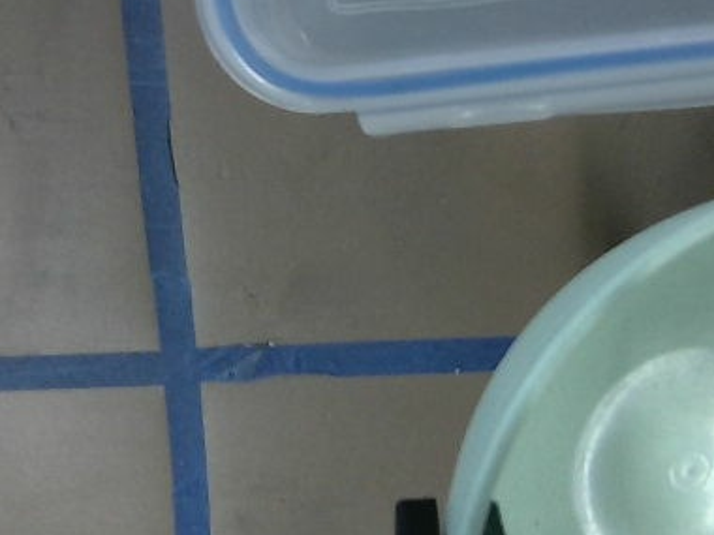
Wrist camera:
When you look at this photo, can you tell me which of the two, pixel (72, 2) or pixel (12, 519), is positioned farther away from the camera that took it? Use a full sentence. Of pixel (72, 2) and pixel (12, 519), the one farther from the camera is pixel (12, 519).
Tell me the distance from the camera to pixel (61, 408). Use a full sentence. Seen from the camera, pixel (61, 408) lies at a depth of 246 millimetres.
What is the depth value of pixel (401, 370)? Use a full sentence. The camera's distance to pixel (401, 370) comes out to 241 millimetres.
Let me check the distance from pixel (423, 23) to pixel (354, 335). Use a full sentence. In the real scene, pixel (423, 23) and pixel (354, 335) are separated by 84 millimetres, point to point.
Roughly how far is pixel (72, 2) from pixel (6, 188) in the actual scene? Use a full sentence. Going straight from pixel (72, 2) to pixel (6, 188) covers 52 millimetres.
Give me the depth of pixel (6, 188). Use a full sentence. The camera sees pixel (6, 188) at a depth of 231 millimetres.
Give me the depth of pixel (423, 23). Use a full sentence. The distance between the lens and pixel (423, 23) is 217 millimetres.
